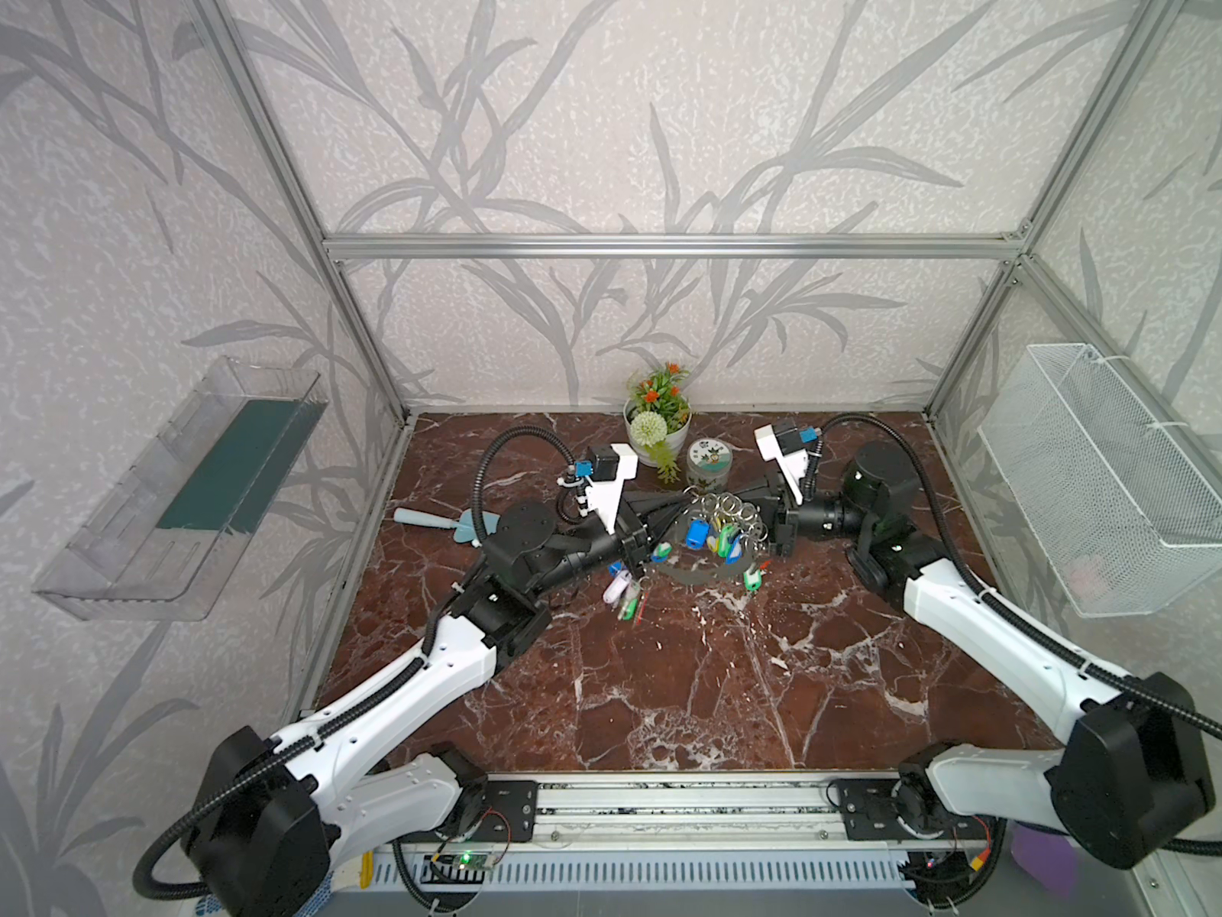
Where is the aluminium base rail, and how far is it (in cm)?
(605, 814), 75.9 cm
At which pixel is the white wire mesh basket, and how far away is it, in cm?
(1115, 544), 78.4 cm
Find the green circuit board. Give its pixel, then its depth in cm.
(438, 870), 73.1 cm
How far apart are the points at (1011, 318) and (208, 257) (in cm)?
129.6
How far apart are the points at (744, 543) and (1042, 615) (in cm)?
66.1
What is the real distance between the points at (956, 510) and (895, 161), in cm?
63.1
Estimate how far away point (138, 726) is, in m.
0.637
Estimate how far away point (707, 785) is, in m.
0.782
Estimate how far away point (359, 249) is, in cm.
95.6
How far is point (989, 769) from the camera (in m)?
0.561
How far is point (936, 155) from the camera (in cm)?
88.4
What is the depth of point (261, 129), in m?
0.808
